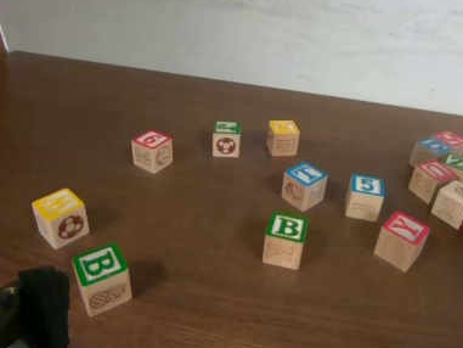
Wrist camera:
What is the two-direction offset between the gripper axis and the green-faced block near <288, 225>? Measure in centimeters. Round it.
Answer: 2cm to the right, then 12cm down
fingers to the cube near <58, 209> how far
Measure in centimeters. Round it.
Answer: 27cm
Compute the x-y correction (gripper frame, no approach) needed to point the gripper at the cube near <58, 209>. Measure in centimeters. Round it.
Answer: 16cm to the left, then 11cm down
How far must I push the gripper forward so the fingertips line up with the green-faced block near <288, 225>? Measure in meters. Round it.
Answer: 0.19m
